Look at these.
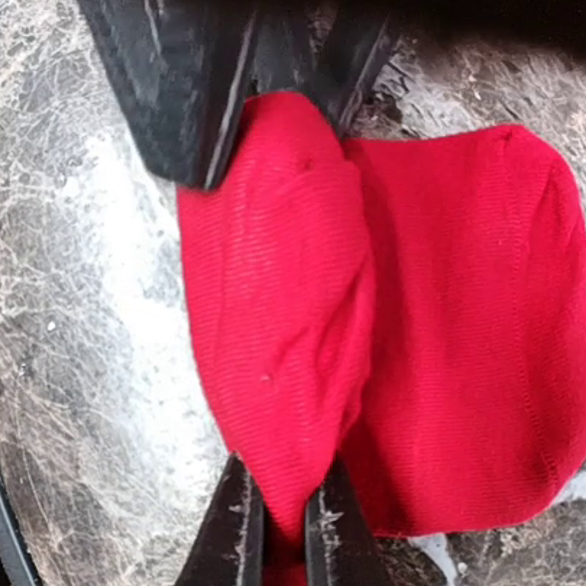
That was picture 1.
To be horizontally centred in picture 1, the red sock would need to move left.
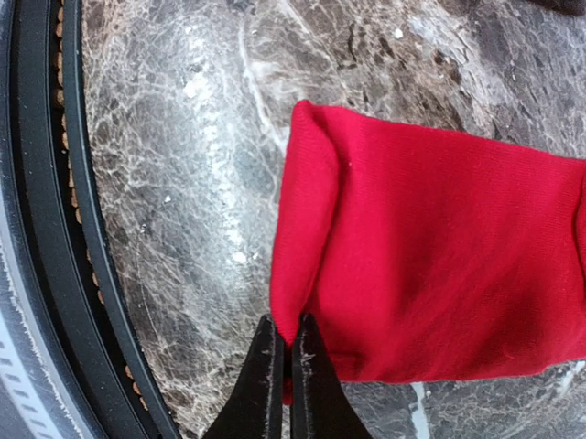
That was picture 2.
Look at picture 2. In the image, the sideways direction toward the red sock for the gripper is right.
